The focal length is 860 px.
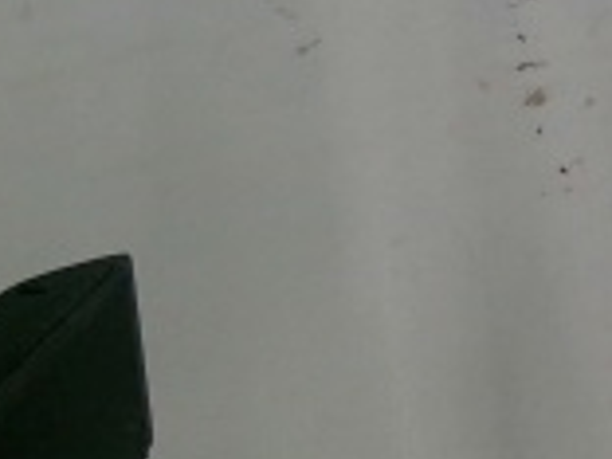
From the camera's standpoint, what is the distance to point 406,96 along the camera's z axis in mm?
244

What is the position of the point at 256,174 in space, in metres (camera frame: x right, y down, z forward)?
(-0.012, -0.015, 0.247)

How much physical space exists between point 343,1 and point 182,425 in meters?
0.128

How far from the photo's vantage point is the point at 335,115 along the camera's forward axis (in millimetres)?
247

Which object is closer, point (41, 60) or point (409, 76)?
point (409, 76)

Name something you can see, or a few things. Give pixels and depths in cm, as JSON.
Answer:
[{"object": "white sheet", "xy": [417, 358], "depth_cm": 22.5}]

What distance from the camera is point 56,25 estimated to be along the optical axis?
0.272 metres

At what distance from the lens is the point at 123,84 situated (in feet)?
0.860

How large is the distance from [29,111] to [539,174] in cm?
14.9

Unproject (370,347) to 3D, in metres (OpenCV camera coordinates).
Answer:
(0.018, 0.031, 0.228)

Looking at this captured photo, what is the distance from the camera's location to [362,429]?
0.223m

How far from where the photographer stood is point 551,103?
23.4 cm

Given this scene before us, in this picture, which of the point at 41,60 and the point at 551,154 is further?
the point at 41,60

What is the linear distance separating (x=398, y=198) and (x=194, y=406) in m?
0.078

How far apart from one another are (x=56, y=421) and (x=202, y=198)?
170 mm

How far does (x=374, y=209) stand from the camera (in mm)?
237

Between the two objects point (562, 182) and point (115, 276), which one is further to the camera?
point (562, 182)

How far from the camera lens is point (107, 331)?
3.61 inches
